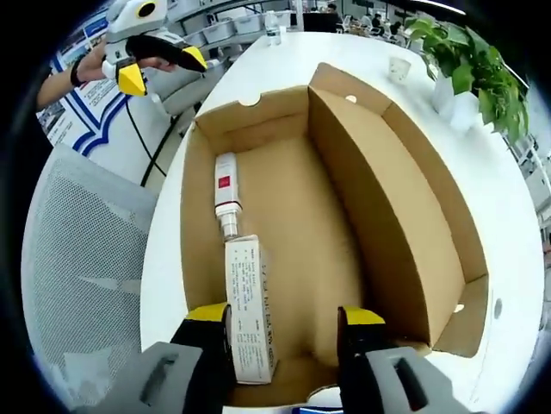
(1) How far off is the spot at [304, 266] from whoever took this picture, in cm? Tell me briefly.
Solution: Close to 19.0 centimeters.
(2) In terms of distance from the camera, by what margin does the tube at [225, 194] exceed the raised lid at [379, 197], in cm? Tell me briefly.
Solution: The tube at [225, 194] is 7.1 centimeters farther back.
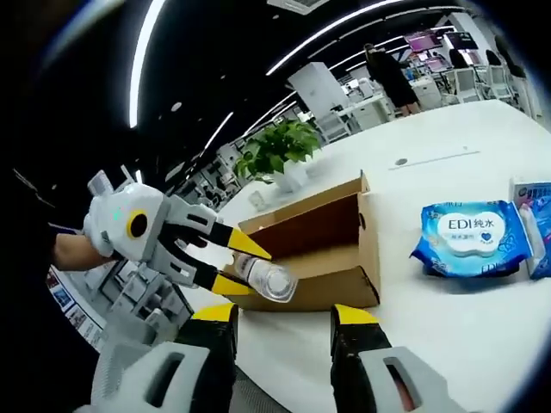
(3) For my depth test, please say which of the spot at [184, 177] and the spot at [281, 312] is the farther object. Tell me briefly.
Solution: Looks like the spot at [184, 177].
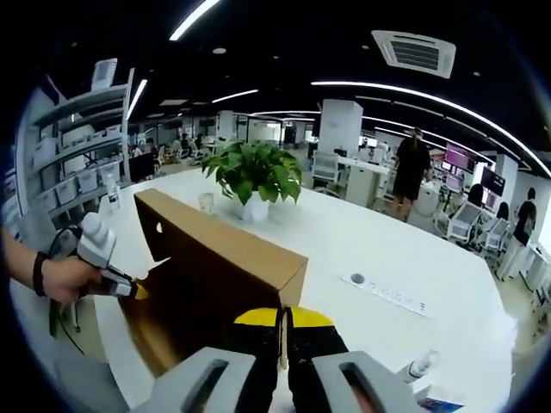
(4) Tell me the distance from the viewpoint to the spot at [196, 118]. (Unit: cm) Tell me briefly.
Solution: About 501.1 centimeters from the camera.
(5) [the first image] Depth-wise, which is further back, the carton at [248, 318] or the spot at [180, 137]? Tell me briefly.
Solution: My answer is the spot at [180, 137].
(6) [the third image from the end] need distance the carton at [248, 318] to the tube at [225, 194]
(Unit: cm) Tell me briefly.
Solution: Best guess: 13.6 centimeters.
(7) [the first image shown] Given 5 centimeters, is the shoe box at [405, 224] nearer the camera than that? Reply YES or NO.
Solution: NO
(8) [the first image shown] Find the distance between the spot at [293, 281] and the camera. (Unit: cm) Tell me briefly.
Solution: 18.4 centimeters or so.
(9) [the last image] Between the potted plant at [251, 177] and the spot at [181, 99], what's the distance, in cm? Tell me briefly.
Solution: Around 590.3 centimeters, point to point.
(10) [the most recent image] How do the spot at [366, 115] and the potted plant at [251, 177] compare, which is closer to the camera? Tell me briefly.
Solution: The potted plant at [251, 177] is closer.
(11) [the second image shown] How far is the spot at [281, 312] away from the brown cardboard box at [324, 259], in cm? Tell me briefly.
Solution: Approximately 12.8 centimeters.
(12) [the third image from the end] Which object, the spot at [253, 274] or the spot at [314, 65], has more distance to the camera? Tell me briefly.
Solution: That's the spot at [314, 65].
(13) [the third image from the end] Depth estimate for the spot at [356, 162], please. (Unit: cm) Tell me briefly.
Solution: Looks like 14.7 centimeters.
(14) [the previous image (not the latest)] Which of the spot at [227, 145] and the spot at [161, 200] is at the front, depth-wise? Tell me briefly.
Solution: The spot at [161, 200] sits closer.
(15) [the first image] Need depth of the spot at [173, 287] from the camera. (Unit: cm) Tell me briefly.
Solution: Estimated at 19.4 centimeters.
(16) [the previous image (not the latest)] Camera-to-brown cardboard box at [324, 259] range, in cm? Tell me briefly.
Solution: The depth is 34.3 centimeters.
